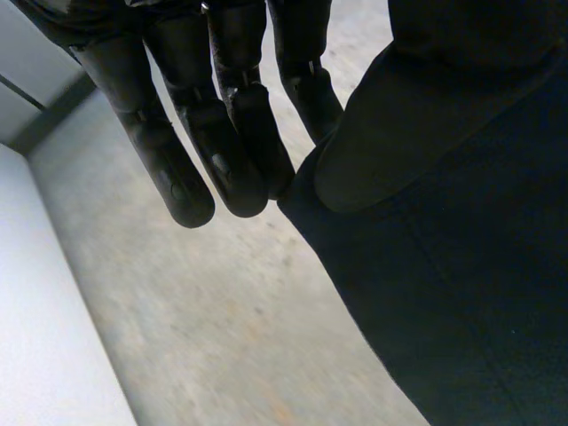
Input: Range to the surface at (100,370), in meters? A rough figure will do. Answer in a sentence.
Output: From the viewpoint of this photo, the surface at (100,370) is 0.67 meters away.
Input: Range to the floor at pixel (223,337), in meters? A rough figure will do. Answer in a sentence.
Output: From the viewpoint of this photo, the floor at pixel (223,337) is 0.64 meters away.
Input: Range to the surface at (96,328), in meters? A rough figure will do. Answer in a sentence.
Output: From the viewpoint of this photo, the surface at (96,328) is 0.75 meters away.
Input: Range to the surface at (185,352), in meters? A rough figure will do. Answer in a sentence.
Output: From the viewpoint of this photo, the surface at (185,352) is 0.65 meters away.
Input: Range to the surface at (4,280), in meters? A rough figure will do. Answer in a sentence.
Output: From the viewpoint of this photo, the surface at (4,280) is 0.66 meters away.
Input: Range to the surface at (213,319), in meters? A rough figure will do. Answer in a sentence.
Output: From the viewpoint of this photo, the surface at (213,319) is 0.66 meters away.
